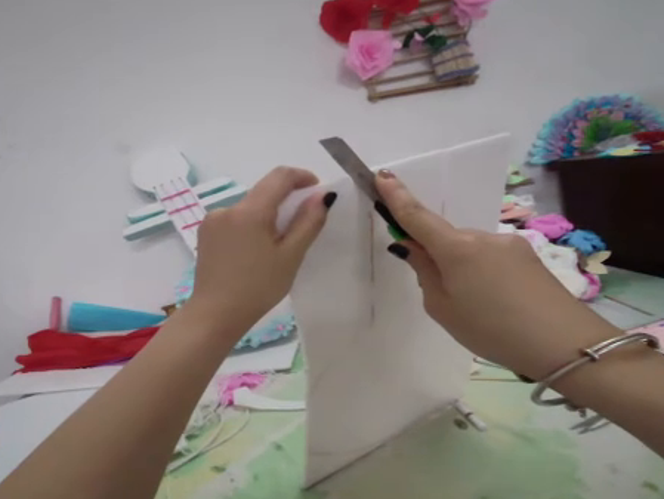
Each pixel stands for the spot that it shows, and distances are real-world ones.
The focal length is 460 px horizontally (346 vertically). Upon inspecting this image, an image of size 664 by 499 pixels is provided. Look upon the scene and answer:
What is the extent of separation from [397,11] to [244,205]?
2.970 feet

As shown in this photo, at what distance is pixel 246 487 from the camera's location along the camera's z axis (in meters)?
0.47

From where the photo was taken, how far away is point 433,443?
1.633 feet

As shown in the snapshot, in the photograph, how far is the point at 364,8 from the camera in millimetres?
932

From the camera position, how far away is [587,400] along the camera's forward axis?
19.9cm

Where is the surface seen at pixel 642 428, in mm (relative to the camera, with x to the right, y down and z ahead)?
(119, 94, 193)

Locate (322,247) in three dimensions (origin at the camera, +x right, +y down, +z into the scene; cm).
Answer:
(-0.9, -0.1, 30.9)

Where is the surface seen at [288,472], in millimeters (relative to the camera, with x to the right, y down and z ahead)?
(-49, 323, 483)

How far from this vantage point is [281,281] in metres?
0.26

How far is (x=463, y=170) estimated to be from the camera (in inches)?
14.36

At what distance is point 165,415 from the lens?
0.20 metres

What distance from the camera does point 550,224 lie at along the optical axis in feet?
3.11

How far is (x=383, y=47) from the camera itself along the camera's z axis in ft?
3.05
